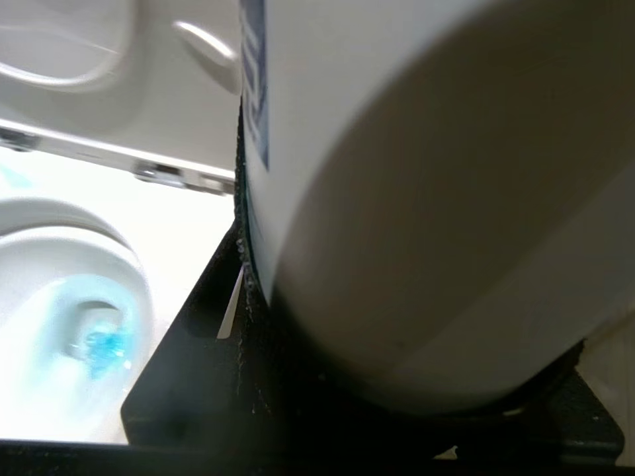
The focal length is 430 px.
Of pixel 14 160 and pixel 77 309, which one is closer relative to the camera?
pixel 14 160

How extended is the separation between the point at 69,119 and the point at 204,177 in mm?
139

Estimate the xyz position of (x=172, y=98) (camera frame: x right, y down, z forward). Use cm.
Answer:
(-12.3, -11.9, 35.9)

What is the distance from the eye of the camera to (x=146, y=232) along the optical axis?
1.454ft

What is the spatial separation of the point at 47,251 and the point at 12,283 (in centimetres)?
6.1

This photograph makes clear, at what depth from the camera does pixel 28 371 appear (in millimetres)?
528

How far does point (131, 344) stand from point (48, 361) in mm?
121

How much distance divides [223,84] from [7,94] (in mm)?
225

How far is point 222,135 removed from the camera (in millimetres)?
386

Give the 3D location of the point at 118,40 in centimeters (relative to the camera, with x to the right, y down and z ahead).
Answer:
(-16.5, -16.3, 34.5)

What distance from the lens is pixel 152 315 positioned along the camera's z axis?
1.358ft

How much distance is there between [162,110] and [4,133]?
0.212 metres

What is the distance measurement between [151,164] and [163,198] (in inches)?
1.47

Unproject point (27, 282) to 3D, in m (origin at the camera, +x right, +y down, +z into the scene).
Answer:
(-0.371, 0.057, 0.531)

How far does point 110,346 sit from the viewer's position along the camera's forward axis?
56.4 centimetres

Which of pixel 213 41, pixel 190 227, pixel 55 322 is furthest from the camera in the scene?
pixel 55 322

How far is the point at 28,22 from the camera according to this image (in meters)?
0.350

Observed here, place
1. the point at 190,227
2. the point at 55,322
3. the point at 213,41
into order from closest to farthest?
the point at 213,41 < the point at 190,227 < the point at 55,322

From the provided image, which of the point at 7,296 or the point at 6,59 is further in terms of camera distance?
the point at 7,296

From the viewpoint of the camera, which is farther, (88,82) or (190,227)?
(190,227)

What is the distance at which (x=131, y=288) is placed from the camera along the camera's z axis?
0.539m

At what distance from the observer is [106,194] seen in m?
0.454

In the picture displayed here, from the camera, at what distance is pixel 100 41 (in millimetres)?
350
